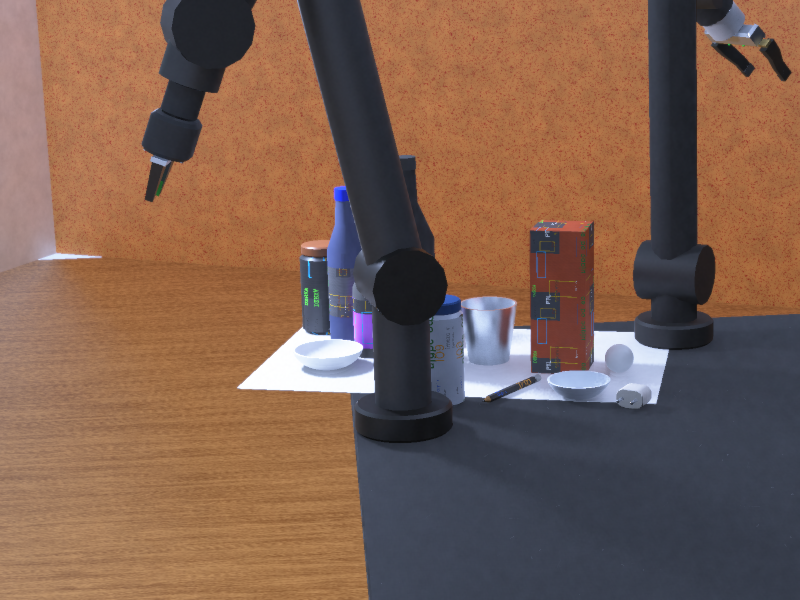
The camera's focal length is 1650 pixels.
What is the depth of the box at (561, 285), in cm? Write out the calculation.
Actual size ≈ 20.8 cm
Edge pixels: (561, 221), (561, 371)
Size in pixels = 371 − 221 = 150 px
Depth = focal length × actual size ÷ size in pixels = 1650 × 20.8 ÷ 150 = 228.8 cm
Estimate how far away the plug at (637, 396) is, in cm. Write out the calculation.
Actual size ≈ 4.5 cm
Edge pixels: (616, 396), (651, 396)
Size in pixels = 651 − 616 = 35 px
Depth = focal length × actual size ÷ size in pixels = 1650 × 4.5 ÷ 35 = 212.1 cm
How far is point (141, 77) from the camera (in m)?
6.584
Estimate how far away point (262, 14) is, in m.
6.292
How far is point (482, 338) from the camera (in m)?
2.321
